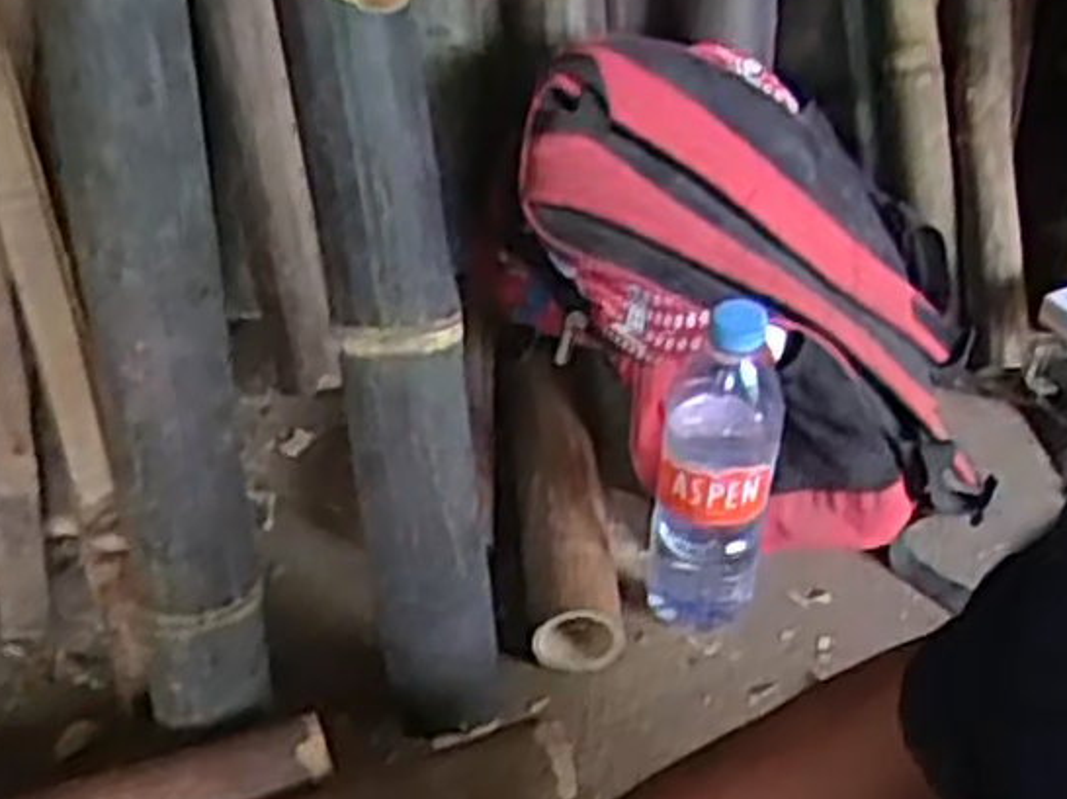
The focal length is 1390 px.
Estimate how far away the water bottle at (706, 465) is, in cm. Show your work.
Opposite edges: (744, 297), (690, 629)
Physical span ≈ 20.4 cm
Span in pixels = √((744 - 690)² + (629 - 297)²) = 336 px
Distance from the camera = focal length × physical span / span in pixels = 1390 × 20.4 / 336 = 84.4 cm
